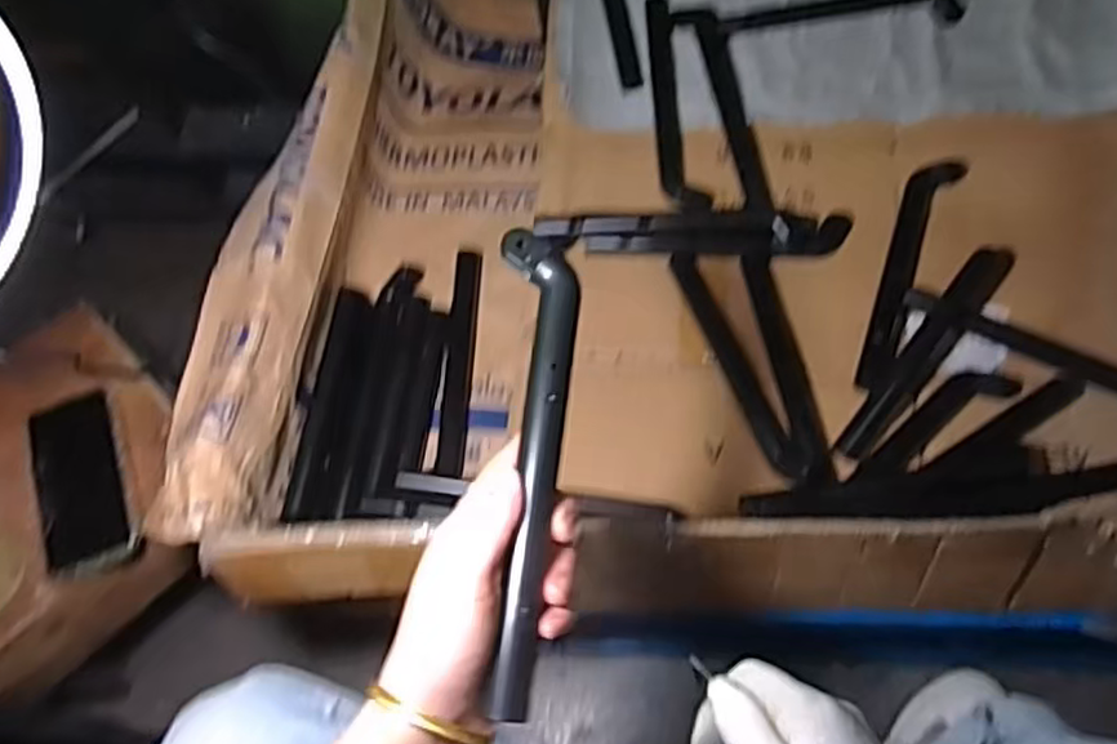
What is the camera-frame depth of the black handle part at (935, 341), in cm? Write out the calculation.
Edge pixels: (1000, 248), (843, 457)
Physical size across the line of sight ~ 22.9 cm
Size in pixels = sqrt((1000 - 843)**2 + (457 - 248)**2) = 261 px
Focal length ~ 860 px
Depth = focal length * physical size / size in pixels = 860 * 22.9 / 261 = 75.5 cm
